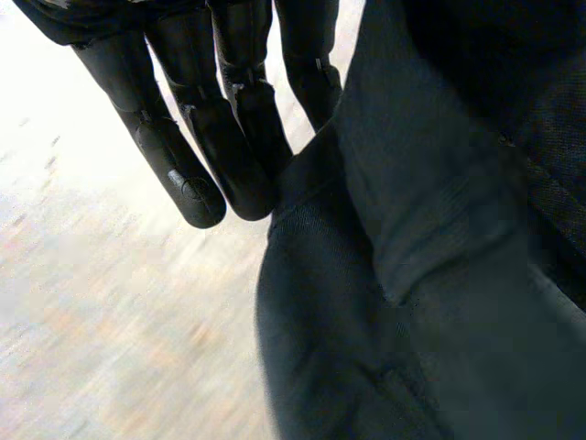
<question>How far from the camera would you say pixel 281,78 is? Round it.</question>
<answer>about 67 cm</answer>
